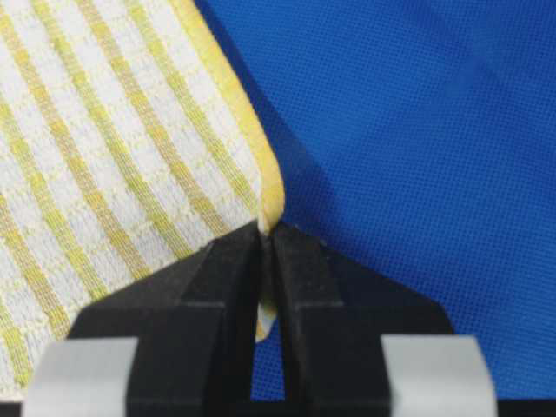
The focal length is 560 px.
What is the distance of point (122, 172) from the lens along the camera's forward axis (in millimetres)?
178

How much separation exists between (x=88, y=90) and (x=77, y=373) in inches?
5.19

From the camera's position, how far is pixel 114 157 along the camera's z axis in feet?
0.589

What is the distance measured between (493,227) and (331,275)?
0.331ft

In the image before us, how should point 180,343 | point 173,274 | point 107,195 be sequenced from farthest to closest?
point 107,195 → point 173,274 → point 180,343

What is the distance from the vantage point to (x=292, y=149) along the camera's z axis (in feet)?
0.619

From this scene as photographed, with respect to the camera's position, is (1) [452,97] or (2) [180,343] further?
(1) [452,97]

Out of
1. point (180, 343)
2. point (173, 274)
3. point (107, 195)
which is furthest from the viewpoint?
point (107, 195)

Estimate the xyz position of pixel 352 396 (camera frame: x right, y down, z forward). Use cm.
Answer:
(1.1, 2.4, 7.7)

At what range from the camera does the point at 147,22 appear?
0.193 meters

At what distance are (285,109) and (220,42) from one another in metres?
0.034

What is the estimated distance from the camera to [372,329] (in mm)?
81

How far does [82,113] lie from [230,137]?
0.049m

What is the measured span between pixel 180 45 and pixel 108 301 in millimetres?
125

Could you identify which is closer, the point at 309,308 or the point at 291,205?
the point at 309,308

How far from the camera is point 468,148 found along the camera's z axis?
0.190 m

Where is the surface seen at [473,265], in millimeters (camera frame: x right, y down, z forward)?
(64, 16, 181)

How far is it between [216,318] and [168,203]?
9.8 cm

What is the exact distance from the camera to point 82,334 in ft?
0.263

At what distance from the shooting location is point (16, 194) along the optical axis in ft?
0.577

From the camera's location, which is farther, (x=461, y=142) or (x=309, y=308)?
(x=461, y=142)

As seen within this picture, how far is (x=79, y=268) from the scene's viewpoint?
0.557ft

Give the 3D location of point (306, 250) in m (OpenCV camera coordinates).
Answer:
(0.007, 0.007, 0.121)
